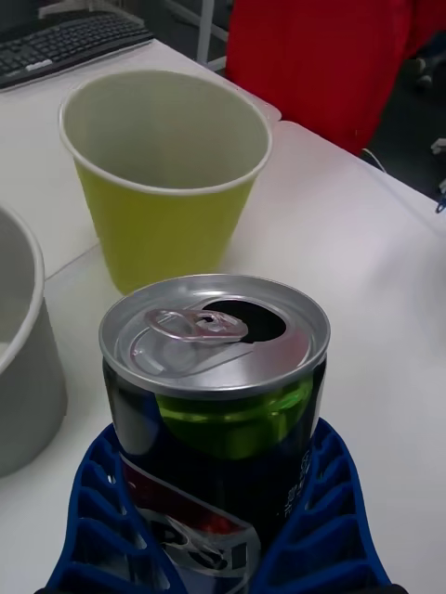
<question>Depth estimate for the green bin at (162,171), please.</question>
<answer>The green bin at (162,171) has a depth from the camera of 48.9 centimetres.</answer>
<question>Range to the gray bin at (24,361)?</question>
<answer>The gray bin at (24,361) has a depth from the camera of 23.8 centimetres.</answer>
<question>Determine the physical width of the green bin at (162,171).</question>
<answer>The green bin at (162,171) is approximately 19.7 centimetres in width.</answer>
